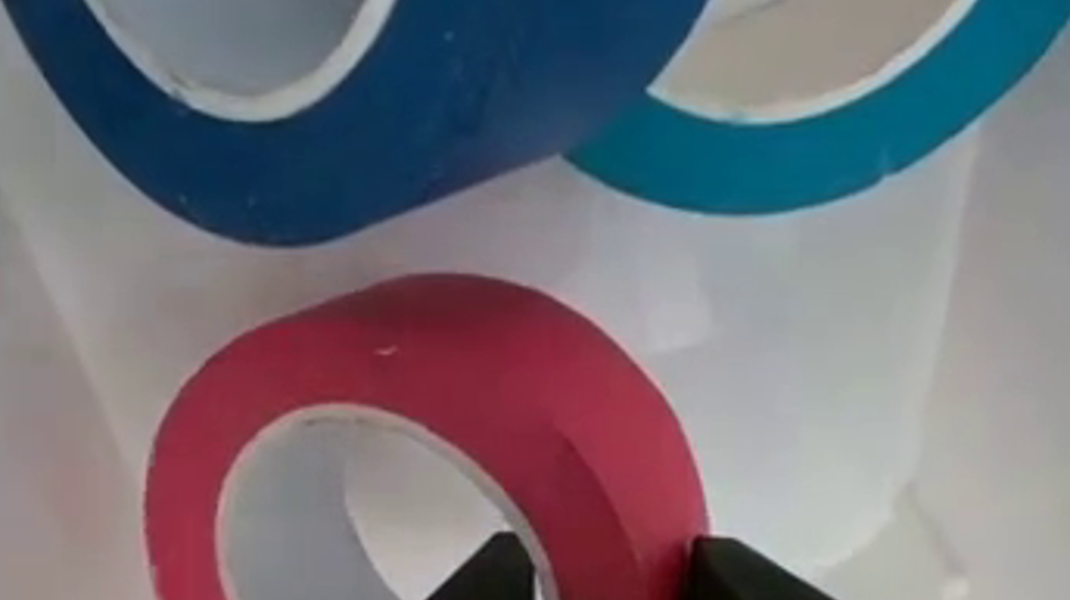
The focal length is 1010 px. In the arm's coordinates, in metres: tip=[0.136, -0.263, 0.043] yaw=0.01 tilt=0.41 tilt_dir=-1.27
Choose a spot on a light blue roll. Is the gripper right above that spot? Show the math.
Light blue roll: pixel (912, 73)
Going straight down, the gripper lands at: (605, 565)
Offset right in the picture ≈ 0.032 m
Offset up in the picture ≈ 0.044 m
Picture right, in the arm's axes = (cos(yaw), sin(yaw)) = (cos(0.01), sin(0.01)) = (1.000, 0.010)
Picture up, in the arm's axes = (-sin(yaw), cos(yaw)) = (-0.010, 1.000)
Move = offset right * picture right + offset up * picture up = 0.032 * (1.000, 0.010) + 0.044 * (-0.010, 1.000) = (0.032, 0.044) m
Target = tip + move = (0.136, -0.263) + (0.032, 0.044) = (0.168, -0.219) m
Distance to move = sqrt(0.032^2 + 0.044^2) = 0.054 m
Lined up (within 0.02 m)? 0.054 >= 0.02, so no
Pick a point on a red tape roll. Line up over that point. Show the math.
Red tape roll: pixel (412, 352)
Going straight down, the gripper lands at: (605, 565)
Offset right in the picture ≈ -0.019 m
Offset up in the picture ≈ 0.021 m
Picture right, in the arm's axes = (cos(yaw), sin(yaw)) = (cos(0.01), sin(0.01)) = (1.000, 0.010)
Picture up, in the arm's axes = (-sin(yaw), cos(yaw)) = (-0.010, 1.000)
Move = offset right * picture right + offset up * picture up = -0.019 * (1.000, 0.010) + 0.021 * (-0.010, 1.000) = (-0.019, 0.021) m
Target = tip + move = (0.136, -0.263) + (-0.019, 0.021) = (0.117, -0.242) m
Distance to move = sqrt((-0.019)^2 + 0.021^2) = 0.028 m
Lined up before the move (within 0.02 m)? 0.028 >= 0.02, so no
